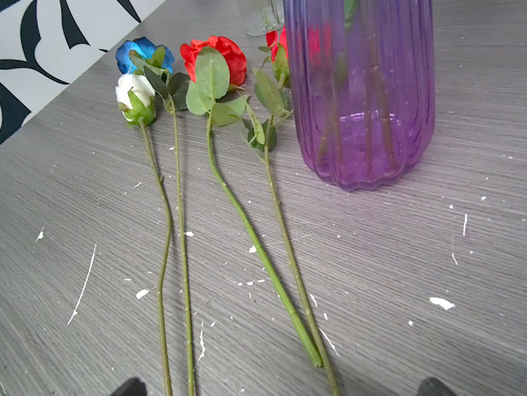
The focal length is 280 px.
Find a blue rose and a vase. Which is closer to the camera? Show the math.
Blue rose: at (140, 45), depth: about 41.3 cm
Vase: at (358, 20), depth: about 16.0 cm
Comparison: 16.0 < 41.3
Closer: vase
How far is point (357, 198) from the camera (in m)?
0.233
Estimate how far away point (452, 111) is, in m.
0.249
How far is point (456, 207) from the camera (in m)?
0.203
